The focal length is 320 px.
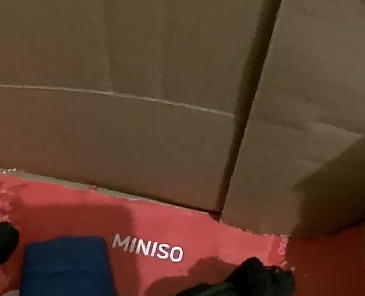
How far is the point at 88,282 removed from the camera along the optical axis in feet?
0.418

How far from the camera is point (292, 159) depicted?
0.113 m

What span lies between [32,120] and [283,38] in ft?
0.355

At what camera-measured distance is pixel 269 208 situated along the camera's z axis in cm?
13.7

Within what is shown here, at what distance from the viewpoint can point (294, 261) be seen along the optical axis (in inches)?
5.68

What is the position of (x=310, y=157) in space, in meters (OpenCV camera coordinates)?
(0.045, 0.002, 0.109)

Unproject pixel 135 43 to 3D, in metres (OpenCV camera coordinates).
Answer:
(-0.014, -0.033, 0.095)

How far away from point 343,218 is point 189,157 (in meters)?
0.075

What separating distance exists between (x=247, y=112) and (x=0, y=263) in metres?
0.107

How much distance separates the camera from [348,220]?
13.1cm

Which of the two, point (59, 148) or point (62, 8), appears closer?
point (62, 8)

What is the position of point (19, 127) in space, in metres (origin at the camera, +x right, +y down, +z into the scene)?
(-0.076, -0.014, 0.139)

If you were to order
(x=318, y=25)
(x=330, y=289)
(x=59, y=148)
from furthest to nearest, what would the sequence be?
(x=59, y=148) → (x=330, y=289) → (x=318, y=25)

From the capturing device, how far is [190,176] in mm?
138

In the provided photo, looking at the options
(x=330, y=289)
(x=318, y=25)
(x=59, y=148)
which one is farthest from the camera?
(x=59, y=148)

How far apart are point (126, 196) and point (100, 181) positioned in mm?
16

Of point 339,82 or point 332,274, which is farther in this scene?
point 332,274

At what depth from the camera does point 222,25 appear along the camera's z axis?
8.4 centimetres

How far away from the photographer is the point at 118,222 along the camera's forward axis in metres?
0.155

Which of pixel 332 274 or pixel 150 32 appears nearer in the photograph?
pixel 150 32

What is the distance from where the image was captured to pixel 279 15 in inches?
2.99

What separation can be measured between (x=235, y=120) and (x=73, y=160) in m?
0.084
